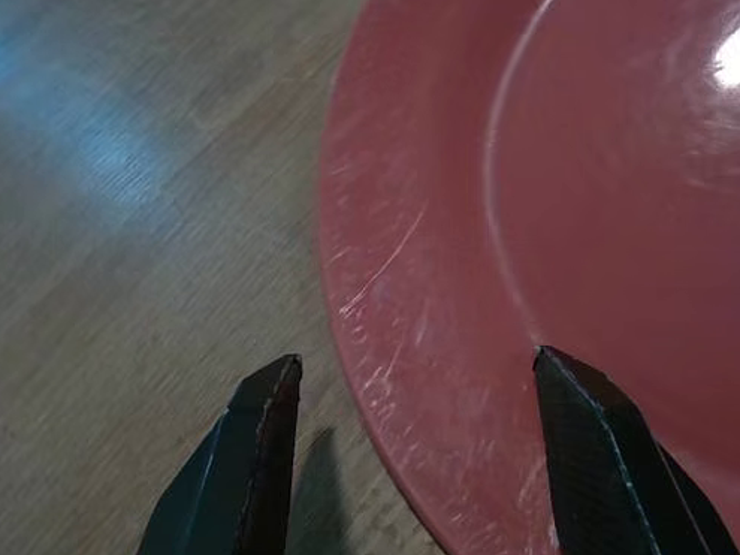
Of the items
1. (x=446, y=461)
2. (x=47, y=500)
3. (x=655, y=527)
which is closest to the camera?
(x=655, y=527)

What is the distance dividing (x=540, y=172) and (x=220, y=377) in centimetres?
7.9

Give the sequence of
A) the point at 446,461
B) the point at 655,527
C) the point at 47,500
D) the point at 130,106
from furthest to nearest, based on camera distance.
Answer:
the point at 130,106
the point at 47,500
the point at 446,461
the point at 655,527

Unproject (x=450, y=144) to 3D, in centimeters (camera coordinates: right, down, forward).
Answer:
(1.7, -2.9, 13.2)

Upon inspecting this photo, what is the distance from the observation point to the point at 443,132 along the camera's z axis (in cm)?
13.3

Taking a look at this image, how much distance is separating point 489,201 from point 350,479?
62 mm

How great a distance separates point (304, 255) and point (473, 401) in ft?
0.177

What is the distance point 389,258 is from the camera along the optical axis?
11.9cm

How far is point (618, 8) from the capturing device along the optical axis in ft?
0.453

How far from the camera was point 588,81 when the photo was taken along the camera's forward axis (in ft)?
0.434

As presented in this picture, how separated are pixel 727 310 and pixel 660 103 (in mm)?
45

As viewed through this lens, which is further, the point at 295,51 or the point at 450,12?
the point at 295,51

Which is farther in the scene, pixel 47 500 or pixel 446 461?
pixel 47 500

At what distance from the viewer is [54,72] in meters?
0.222

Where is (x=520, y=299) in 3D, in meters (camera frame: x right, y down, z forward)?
(0.029, 0.004, 0.116)

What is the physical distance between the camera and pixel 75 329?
143mm

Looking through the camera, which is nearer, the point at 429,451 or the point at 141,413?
the point at 429,451

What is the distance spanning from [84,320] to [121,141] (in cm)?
6.5

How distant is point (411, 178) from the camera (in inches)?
5.02

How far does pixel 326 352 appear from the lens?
0.118 metres

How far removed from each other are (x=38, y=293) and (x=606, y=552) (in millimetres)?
141

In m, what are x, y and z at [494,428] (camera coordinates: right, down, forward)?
(0.021, 0.026, 0.102)

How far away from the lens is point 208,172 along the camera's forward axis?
16.3cm
